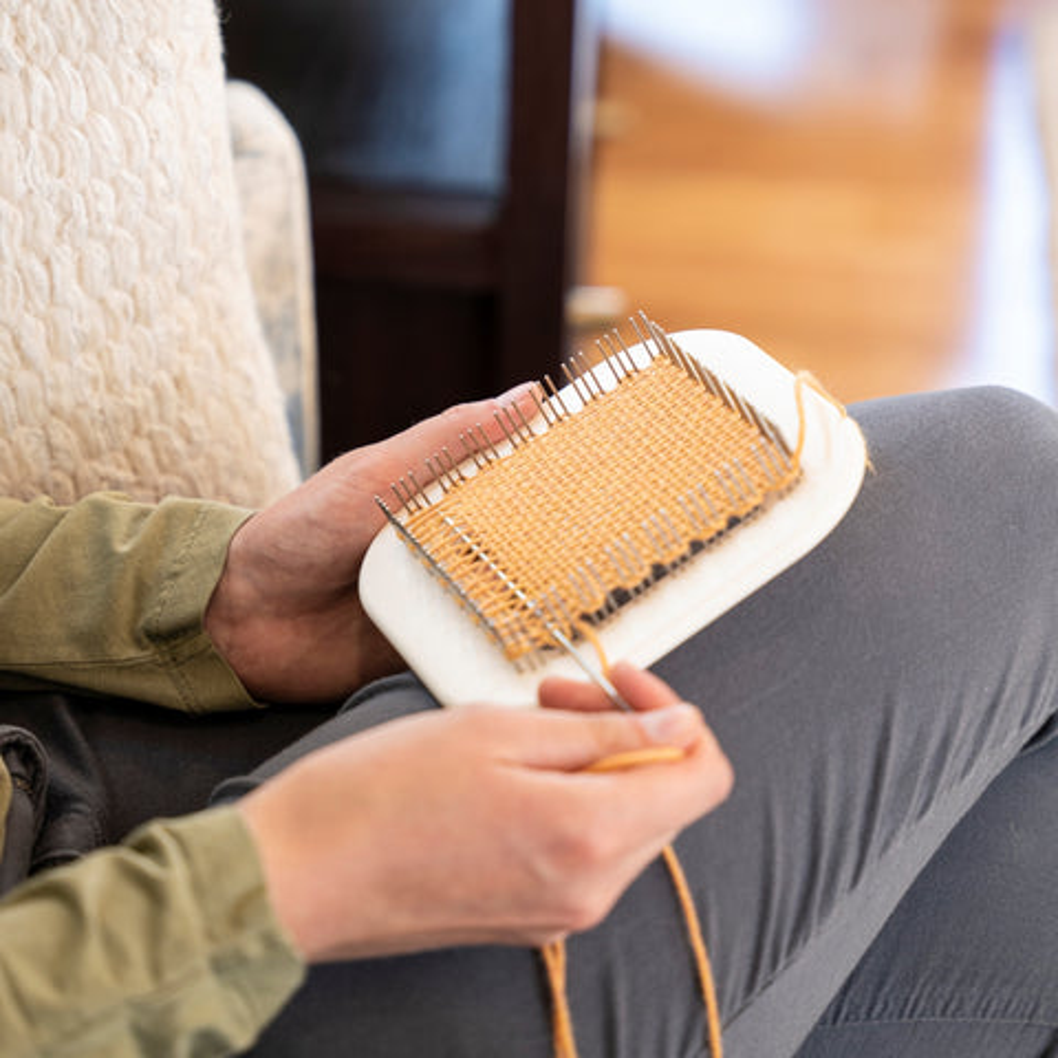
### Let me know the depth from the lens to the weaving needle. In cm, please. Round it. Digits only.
73

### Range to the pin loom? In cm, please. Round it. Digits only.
75

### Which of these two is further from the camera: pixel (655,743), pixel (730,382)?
pixel (730,382)

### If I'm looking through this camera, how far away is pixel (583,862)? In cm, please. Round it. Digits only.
66

